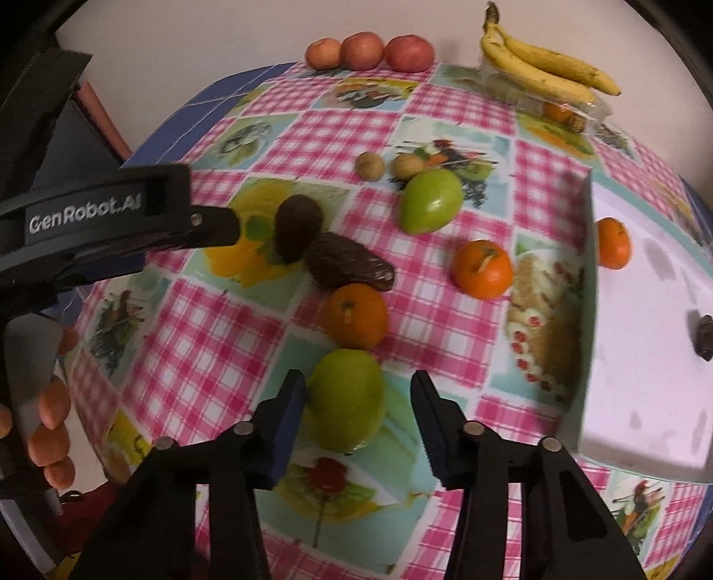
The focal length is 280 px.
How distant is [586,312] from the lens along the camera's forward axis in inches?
4.82

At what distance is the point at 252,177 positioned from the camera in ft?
0.77

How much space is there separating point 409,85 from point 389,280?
0.31 metres

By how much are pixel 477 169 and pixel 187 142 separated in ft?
1.36

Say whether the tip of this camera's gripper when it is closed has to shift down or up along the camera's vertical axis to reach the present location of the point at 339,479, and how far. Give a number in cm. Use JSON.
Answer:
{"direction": "down", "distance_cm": 5.7}

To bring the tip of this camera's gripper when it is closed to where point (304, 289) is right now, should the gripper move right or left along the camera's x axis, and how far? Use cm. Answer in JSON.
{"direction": "left", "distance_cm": 3.5}

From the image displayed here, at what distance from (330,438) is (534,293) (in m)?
0.15

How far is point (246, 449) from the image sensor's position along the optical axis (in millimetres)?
69

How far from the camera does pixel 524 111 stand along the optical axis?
232 millimetres

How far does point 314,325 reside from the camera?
167 millimetres

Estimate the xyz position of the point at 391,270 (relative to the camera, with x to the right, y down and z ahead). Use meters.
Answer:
(0.021, -0.021, 0.158)

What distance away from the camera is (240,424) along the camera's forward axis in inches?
2.99

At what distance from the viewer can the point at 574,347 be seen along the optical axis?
0.14 m

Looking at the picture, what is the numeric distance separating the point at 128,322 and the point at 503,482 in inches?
11.48

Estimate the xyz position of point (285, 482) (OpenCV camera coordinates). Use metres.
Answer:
(-0.039, 0.099, 0.128)

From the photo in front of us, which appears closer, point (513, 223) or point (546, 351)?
point (546, 351)

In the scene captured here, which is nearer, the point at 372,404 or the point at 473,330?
the point at 372,404

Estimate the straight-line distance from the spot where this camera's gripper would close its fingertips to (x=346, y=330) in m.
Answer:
0.03

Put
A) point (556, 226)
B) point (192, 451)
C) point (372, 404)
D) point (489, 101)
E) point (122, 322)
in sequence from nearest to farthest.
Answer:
point (192, 451)
point (372, 404)
point (556, 226)
point (122, 322)
point (489, 101)

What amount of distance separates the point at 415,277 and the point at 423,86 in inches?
11.95

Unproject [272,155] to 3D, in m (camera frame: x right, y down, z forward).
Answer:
(-0.087, -0.159, 0.247)

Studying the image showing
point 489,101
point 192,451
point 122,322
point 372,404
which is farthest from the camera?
point 489,101

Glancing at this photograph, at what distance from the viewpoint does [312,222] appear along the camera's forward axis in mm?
172

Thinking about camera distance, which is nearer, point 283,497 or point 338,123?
point 283,497

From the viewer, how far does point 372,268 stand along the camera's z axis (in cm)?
15.4

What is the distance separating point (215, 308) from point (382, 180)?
0.17 metres

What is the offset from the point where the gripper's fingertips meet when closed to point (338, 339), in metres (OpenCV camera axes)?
(-0.010, -0.020, 0.012)
